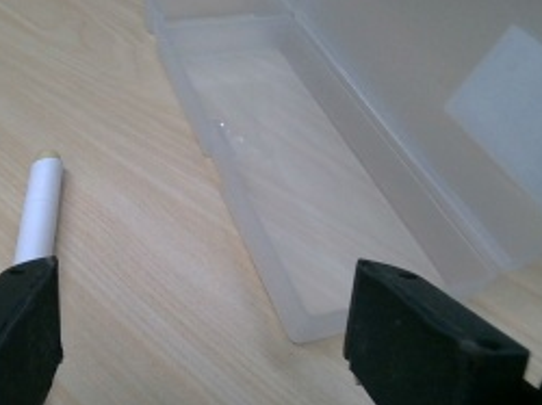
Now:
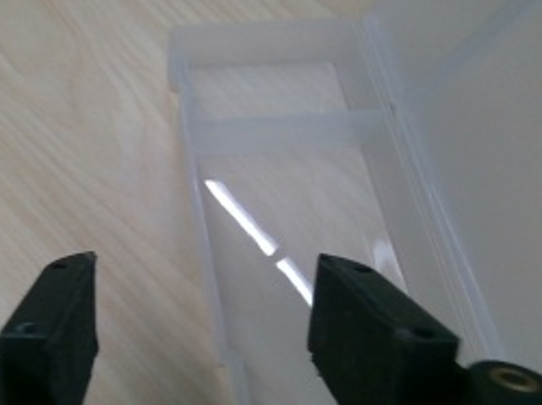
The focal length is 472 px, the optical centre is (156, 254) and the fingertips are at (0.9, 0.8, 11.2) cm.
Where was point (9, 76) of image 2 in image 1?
[37, 32]
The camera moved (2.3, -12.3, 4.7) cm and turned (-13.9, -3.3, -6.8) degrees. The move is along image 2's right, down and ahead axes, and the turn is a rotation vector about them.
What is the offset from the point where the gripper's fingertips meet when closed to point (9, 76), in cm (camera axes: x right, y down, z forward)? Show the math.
Same point in image 1: (37, 32)
Lens distortion: small
Corrected for the turn = (37, 32) rotated by (13.9, 3.3, 6.8) degrees = (87, -139)
Shift in y = -139 − 76 = -215 px
Pixels from centre = -139 − 254 = -393 px
Depth = (focal length × move down − pixels from centre × move ahead) ÷ shift = (472 × (-12.3) − (-393) × 4.7) ÷ (-215) = (-5805.6 − (-1847.1)) ÷ (-215) = -3958.5 ÷ (-215) = 18.4 cm
Right of the camera = (x − centre x) × depth ÷ focal length = (9 − 156) × 18.4 ÷ 472 = -5.7 cm
Down from the camera = (y − centre y) × depth ÷ focal length = (76 − 254) × 18.4 ÷ 472 = -6.9 cm
From the fingertips = (right, down, depth) − fingertips = (-5.7, -6.9, 18.4) − (0.9, 0.8, 11.2) = (-6.6, -7.7, 7.2) cm
Is that point where the fingertips would close? no
